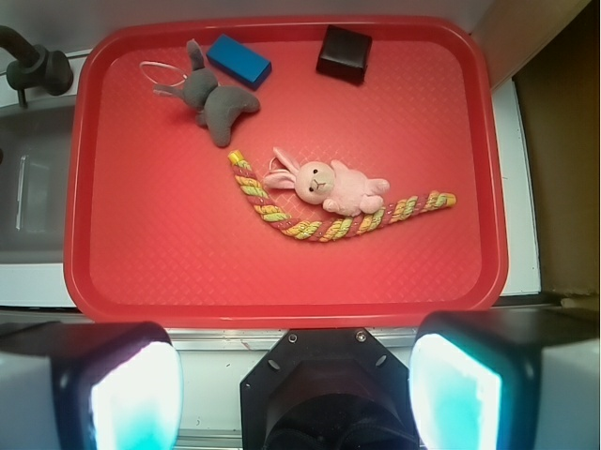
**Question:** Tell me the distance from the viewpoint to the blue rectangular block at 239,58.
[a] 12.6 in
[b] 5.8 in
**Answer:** a

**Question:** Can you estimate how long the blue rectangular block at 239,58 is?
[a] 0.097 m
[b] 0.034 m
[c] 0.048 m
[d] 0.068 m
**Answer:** d

